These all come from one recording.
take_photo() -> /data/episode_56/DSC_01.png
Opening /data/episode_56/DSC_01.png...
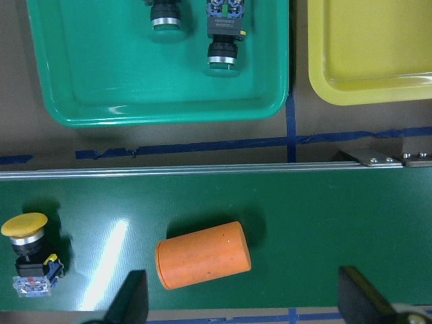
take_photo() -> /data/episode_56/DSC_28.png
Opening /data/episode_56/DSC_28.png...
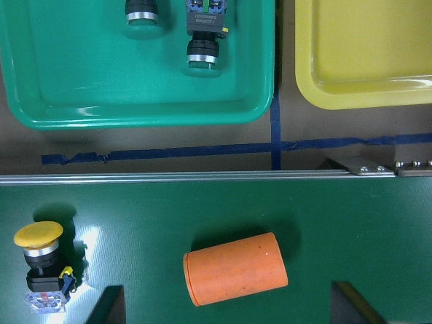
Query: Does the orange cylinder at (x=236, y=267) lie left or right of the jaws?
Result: right
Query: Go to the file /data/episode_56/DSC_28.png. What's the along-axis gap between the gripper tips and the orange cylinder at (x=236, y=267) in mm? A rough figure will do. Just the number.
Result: 117
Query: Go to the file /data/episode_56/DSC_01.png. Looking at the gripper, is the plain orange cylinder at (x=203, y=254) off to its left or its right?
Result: left
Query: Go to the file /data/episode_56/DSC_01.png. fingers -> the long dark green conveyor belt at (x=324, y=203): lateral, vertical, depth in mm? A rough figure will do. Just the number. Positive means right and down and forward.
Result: (89, -3, 140)
